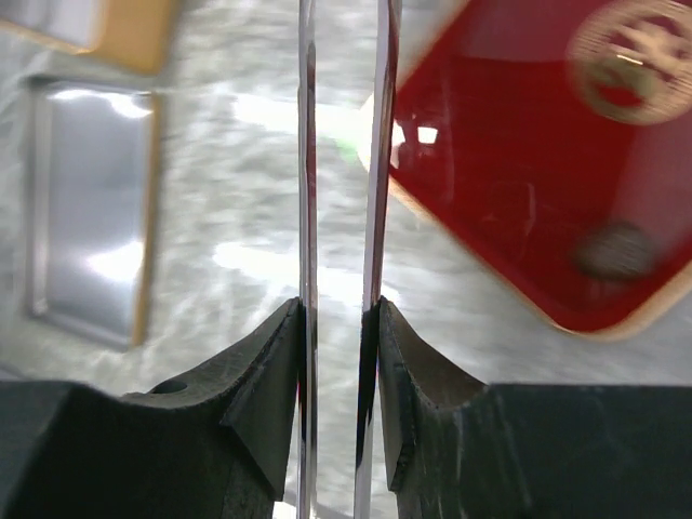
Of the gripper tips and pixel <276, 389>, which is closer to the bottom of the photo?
Pixel <276, 389> is closer to the bottom edge than the gripper tips.
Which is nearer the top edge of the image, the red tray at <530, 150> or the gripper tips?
The red tray at <530, 150> is nearer the top of the image than the gripper tips.
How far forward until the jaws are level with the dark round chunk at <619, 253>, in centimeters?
Approximately 4.8 centimeters.
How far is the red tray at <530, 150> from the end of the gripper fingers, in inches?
Looks like 5.5 inches.
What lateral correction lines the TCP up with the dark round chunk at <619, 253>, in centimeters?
Around 12.9 centimeters right.
